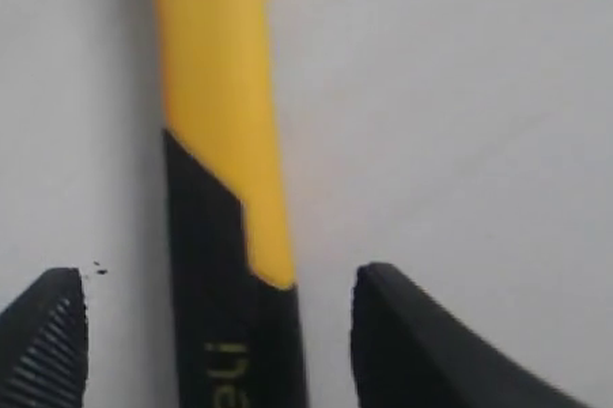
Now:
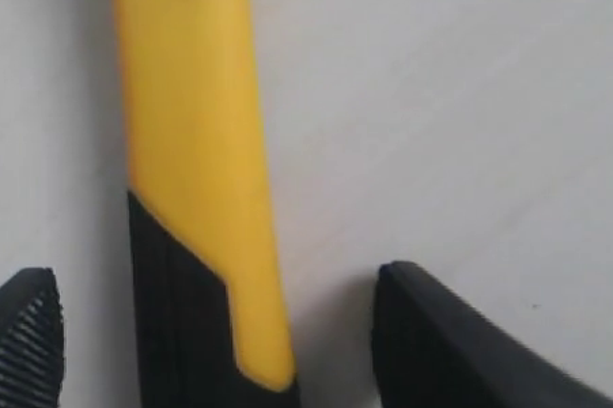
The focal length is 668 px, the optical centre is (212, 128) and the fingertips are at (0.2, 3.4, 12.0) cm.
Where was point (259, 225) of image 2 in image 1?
[269, 160]
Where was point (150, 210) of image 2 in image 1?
[181, 143]
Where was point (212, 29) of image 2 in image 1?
out of view
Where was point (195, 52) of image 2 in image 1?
[219, 16]
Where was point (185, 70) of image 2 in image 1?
[211, 30]
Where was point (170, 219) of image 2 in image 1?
[198, 150]
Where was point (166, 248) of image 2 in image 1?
[196, 175]
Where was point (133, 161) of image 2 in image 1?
[168, 103]
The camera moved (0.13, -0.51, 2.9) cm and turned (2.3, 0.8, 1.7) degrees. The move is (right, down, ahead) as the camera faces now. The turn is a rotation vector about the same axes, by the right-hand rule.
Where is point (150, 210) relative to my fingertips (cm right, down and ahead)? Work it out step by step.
In image 1: (181, 143)
Lens distortion: small
With the camera's turn undone = (181, 143) rotated by (-2.3, -0.8, -1.7) degrees = (172, 171)
Parallax in y = 171 - 210 = -39 px
Pixels from centre = 171 - 128 = 43 px
Depth = (focal length * move down - pixels from centre * move ahead) / parallax = (668 * (-0.51) - 43 * 2.9) / (-39) = (-340.68 - 124.7) / (-39) = -465.38 / (-39) = 11.9 cm
Right of the camera = (x - centre x) * depth / focal length = (150 - 212) * 11.9 / 668 = -1.1 cm
Down from the camera = (y - centre y) * depth / focal length = (210 - 128) * 11.9 / 668 = 1.5 cm
Offset = (right, down, depth) - fingertips = (-1.1, 1.5, 11.9) - (0.2, 3.4, 12.0) = (-1.3, -1.9, -0.1) cm
Would the fingertips close on that exact spot? no
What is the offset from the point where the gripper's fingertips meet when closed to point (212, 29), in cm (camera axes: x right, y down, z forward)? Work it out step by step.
In image 1: out of view, so can't triangulate
Estimated depth ~ 11.0 cm
Right of the camera = (x - centre x) * depth / focal length = (212 - 212) * 11.0 / 668 = 0.0 cm
Down from the camera = (y - centre y) * depth / focal length = (29 - 128) * 11.0 / 668 = -1.6 cm
Offset = (right, down, depth) - fingertips = (0.0, -1.6, 11.0) - (0.2, 3.4, 12.0) = (-0.2, -5.0, -1.0) cm
Would the fingertips close on that exact spot? no
